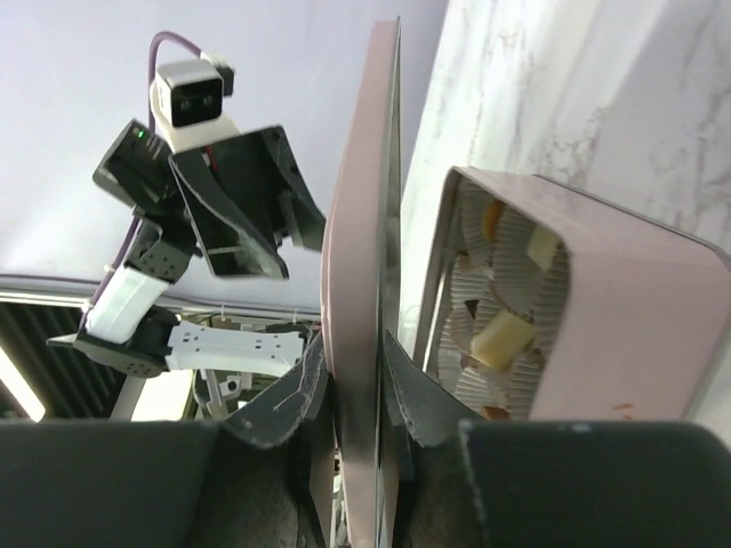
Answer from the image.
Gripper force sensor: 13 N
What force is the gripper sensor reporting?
The gripper force sensor reads 13 N.
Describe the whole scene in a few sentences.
A dark gripper holds a thin pinkish panel, seen nearly edge-on, above a white marble-patterned surface. Next to it is an open pinkish box with ridged pale paper cups and a few small yellowish and brown pieces inside. On the left, another robot arm with black and white parts and a purple cable is visible against a pale background.
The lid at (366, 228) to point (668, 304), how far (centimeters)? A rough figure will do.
11
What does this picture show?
A robot gripper holds a thin pinkish panel beside an open pinkish box on a marble-patterned surface, with another robot arm in view.
